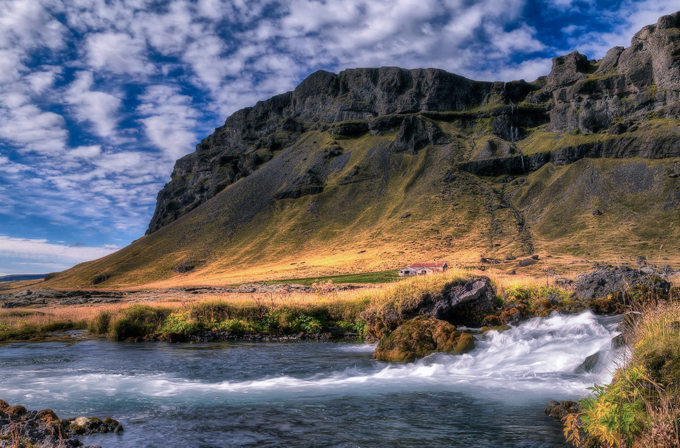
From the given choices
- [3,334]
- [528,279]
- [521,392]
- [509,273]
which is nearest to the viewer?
[521,392]

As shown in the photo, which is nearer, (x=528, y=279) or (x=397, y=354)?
(x=397, y=354)

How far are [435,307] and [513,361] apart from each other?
8.32m

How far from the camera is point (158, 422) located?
12665mm

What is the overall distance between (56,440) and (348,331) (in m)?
23.9

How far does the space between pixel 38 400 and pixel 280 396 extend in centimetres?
854

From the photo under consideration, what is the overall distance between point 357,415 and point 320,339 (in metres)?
17.1

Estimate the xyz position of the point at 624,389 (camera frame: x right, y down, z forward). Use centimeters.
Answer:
(503, 294, 801)

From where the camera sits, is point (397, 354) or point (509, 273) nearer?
point (397, 354)

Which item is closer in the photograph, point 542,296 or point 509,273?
point 542,296

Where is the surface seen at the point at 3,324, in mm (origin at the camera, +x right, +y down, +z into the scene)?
(-27346, 8224, 33845)

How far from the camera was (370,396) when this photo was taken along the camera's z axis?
16.0 metres

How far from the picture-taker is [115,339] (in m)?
31.0

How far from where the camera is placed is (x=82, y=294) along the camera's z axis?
238ft

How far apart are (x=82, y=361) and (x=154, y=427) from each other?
13506mm

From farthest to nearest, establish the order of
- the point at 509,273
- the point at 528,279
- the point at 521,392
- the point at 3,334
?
the point at 509,273 → the point at 528,279 → the point at 3,334 → the point at 521,392

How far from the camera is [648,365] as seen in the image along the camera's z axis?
29.6ft

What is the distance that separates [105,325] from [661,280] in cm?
3923

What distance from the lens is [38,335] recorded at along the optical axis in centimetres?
3283

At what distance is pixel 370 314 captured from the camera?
31.1m

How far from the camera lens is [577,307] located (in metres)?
27.1

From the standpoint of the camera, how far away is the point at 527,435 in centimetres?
1178

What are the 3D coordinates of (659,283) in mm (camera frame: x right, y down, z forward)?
(18804, 3537, 26764)
